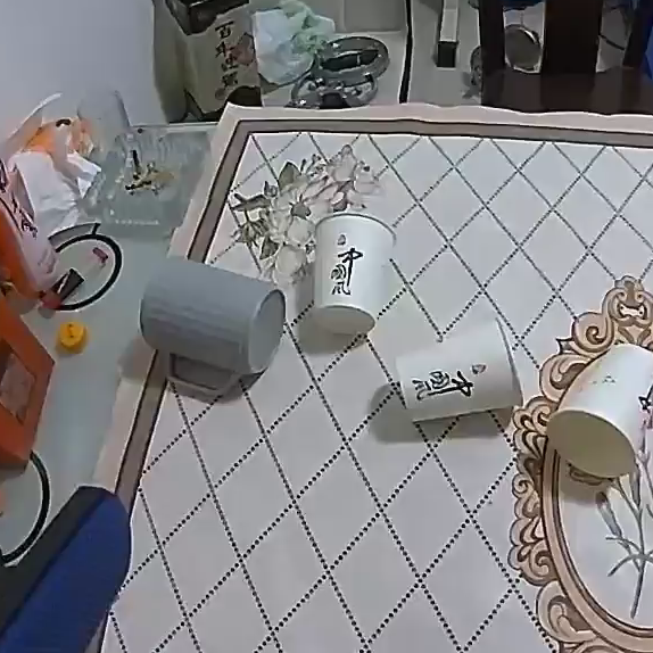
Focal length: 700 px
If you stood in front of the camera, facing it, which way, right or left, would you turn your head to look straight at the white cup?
left
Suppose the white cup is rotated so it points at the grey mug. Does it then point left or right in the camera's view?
left
